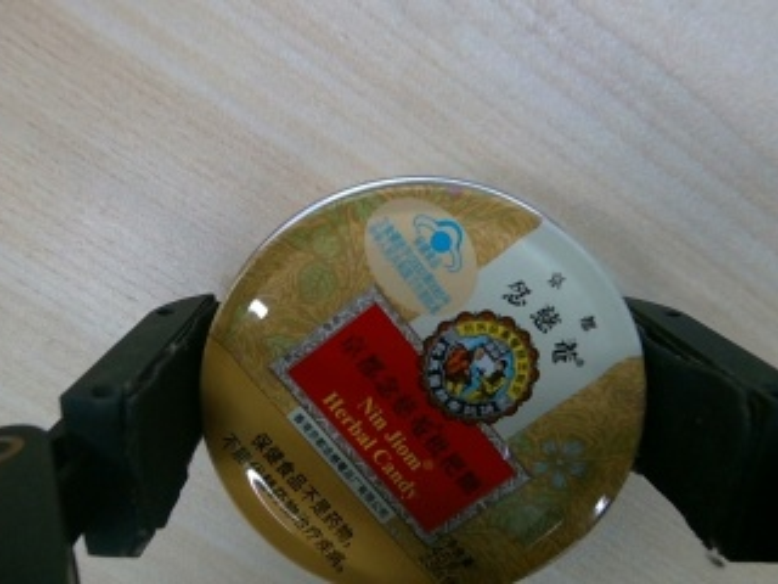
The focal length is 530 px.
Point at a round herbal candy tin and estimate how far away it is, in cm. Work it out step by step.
Location: (424, 371)
Edges: (203, 379), (643, 379)
Size in pixels = 643 − 203 = 440 px
Physical size ≈ 6.0 cm
Depth = focal length × physical size ÷ size in pixels = 530 × 6.0 ÷ 440 = 7.2 cm
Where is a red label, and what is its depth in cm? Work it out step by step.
Location: (438, 465)
Edges: (332, 337), (469, 505)
Size in pixels = √((469 − 332)² + (505 − 337)²) = 217 px
Physical size ≈ 3.1 cm
Depth = focal length × physical size ÷ size in pixels = 530 × 3.1 ÷ 217 = 7.6 cm
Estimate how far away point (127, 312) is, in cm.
10.7
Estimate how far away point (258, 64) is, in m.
0.096
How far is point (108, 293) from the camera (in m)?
0.106
